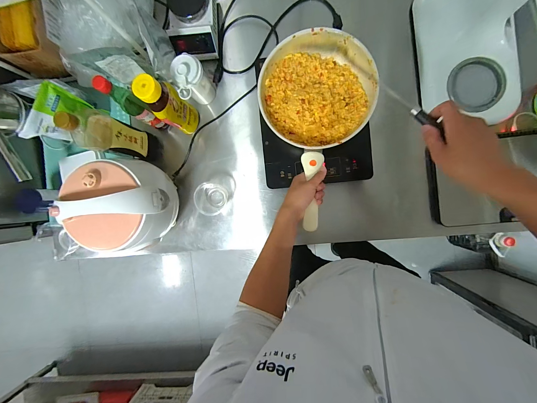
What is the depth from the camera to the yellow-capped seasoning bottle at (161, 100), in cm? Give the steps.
Edge pixels: (136, 76), (195, 132)
True size across the view: about 20.0 cm
Size in the image = sqrt((195 - 136)^2 + (132 - 76)^2) = 81 px
Focal length: about 240 px
Distance = focal length * true size / size in the image = 240 * 20.0 / 81 = 59.3 cm
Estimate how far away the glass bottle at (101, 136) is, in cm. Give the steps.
Edge pixels: (53, 121), (161, 144)
True size across the view: about 28.4 cm
Size in the image = sqrt((161 - 53)^2 + (144 - 121)^2) = 110 px
Distance = focal length * true size / size in the image = 240 * 28.4 / 110 = 62.0 cm
